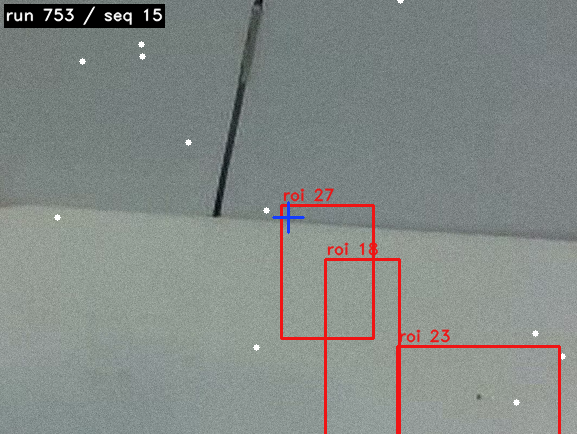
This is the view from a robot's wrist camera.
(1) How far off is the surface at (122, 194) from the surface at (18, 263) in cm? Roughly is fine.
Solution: 7
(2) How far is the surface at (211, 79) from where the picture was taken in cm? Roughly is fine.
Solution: 65
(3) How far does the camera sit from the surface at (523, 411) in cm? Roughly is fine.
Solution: 67
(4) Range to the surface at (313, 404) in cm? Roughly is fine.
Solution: 65
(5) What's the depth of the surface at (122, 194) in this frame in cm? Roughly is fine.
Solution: 71
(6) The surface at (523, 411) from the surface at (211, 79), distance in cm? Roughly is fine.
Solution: 22
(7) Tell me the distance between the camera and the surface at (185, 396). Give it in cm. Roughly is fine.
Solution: 64
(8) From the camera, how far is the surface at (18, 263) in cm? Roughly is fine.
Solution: 68
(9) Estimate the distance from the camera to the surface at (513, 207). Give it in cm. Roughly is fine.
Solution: 74
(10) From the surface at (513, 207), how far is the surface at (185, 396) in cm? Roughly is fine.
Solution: 22
